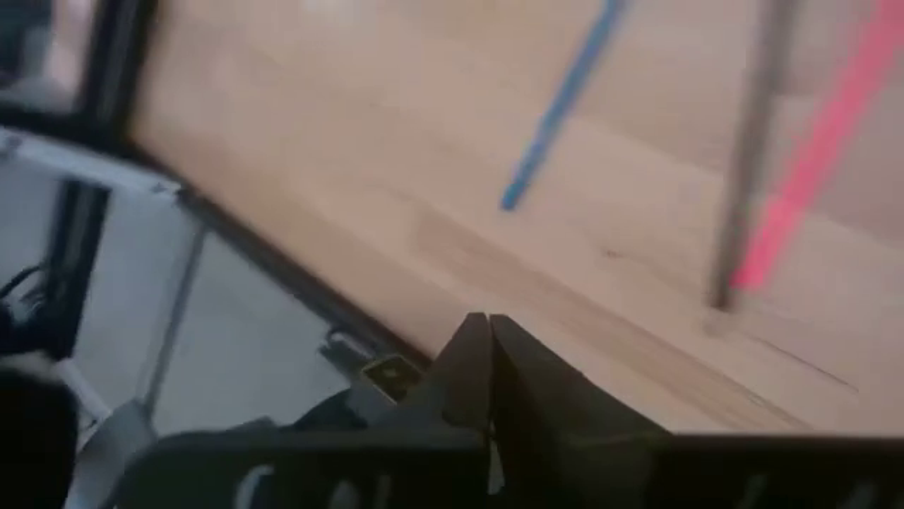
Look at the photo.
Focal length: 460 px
Tell me: which way should the gripper move sideways to avoid the pink pencil @ (862, 79), left or right?
left
The blue pencil @ (598, 37) stays where it is. Does the pink pencil @ (862, 79) need to be moved left or right to reach it?
left
Suppose the gripper extends 20 cm forward. Do the fingertips end up beyond the point level with the pink pencil @ (862, 79)?
Yes.
If the gripper moves 10 cm straight forward, do its fingertips overshoot the position level with the blue pencil @ (598, 37)?
No.
